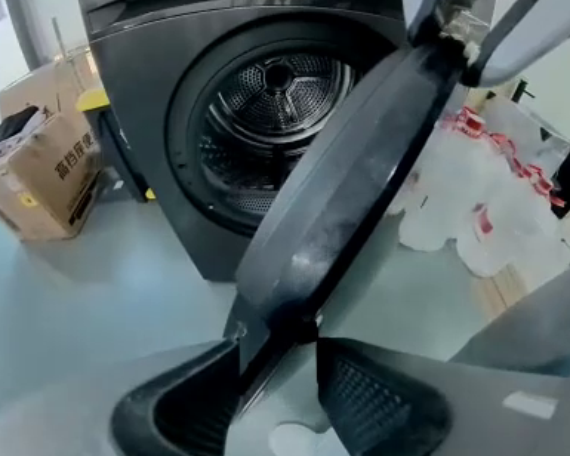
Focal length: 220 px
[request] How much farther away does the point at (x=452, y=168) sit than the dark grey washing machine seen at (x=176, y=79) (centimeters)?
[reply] by 33.0 cm
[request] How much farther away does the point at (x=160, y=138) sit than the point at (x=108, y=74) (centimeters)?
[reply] by 9.4 cm
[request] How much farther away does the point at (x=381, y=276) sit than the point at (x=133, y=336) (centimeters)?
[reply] by 16.7 cm
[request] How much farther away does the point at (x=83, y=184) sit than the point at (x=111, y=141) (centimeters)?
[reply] by 15.6 cm
